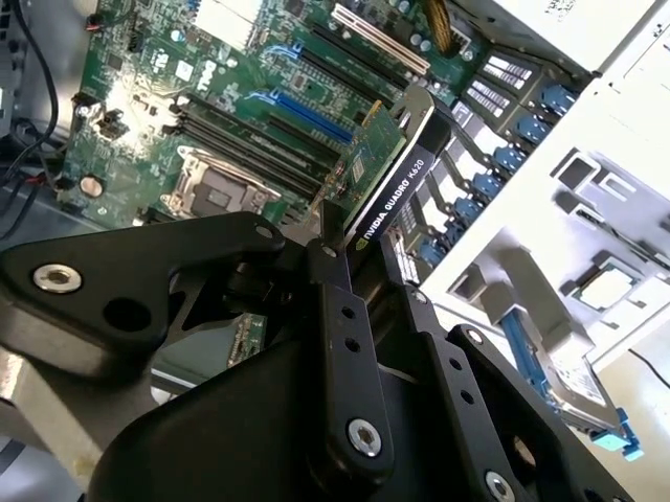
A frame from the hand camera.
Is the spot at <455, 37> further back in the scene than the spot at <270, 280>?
yes

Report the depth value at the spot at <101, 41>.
The depth of the spot at <101, 41> is 33.6 cm.

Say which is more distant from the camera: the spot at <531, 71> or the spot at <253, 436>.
From the camera's viewpoint, the farther of the spot at <531, 71> and the spot at <253, 436> is the spot at <531, 71>.

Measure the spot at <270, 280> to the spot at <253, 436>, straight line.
distance from the spot at <270, 280> to the spot at <253, 436> is roughly 4.9 cm

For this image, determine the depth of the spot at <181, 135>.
From the viewpoint of this photo, the spot at <181, 135> is 37.3 cm away.

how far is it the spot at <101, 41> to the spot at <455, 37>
The spot at <101, 41> and the spot at <455, 37> sit about 28.3 cm from each other.

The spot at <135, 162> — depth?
The camera is separated from the spot at <135, 162> by 38.8 cm.

